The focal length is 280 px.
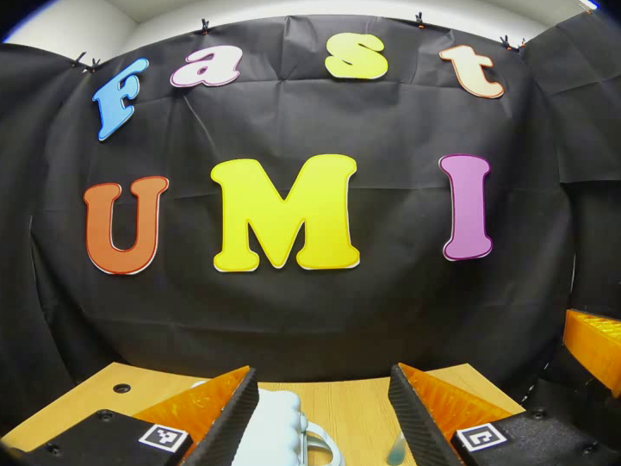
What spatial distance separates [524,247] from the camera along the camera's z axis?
53.9cm

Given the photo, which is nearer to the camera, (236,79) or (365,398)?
(365,398)

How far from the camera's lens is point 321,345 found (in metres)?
0.567

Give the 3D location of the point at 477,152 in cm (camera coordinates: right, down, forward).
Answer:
(41.3, -23.9, 56.8)

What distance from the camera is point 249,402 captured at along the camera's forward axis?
104mm

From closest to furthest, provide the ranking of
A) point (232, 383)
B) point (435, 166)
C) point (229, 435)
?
point (229, 435) → point (232, 383) → point (435, 166)

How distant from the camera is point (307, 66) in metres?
0.596

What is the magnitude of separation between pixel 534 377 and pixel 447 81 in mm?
994

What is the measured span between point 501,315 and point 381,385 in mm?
367

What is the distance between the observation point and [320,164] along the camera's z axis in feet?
1.891

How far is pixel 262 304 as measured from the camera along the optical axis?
0.567m

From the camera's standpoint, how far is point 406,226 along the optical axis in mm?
566

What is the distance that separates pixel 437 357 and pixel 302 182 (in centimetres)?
58.8

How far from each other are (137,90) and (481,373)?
139.9 cm

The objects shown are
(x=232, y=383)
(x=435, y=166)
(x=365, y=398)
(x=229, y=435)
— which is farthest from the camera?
(x=435, y=166)

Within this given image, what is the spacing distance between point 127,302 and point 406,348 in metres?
0.721

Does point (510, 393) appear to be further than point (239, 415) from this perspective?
Yes

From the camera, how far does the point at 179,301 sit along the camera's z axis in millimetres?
573

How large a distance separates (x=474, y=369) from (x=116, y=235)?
101.3 centimetres

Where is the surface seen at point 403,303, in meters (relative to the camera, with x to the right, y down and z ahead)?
(0.208, 0.179, 0.567)

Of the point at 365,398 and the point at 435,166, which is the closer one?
the point at 365,398

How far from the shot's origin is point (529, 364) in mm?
488

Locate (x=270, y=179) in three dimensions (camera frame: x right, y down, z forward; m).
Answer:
(-0.089, -0.132, 0.580)
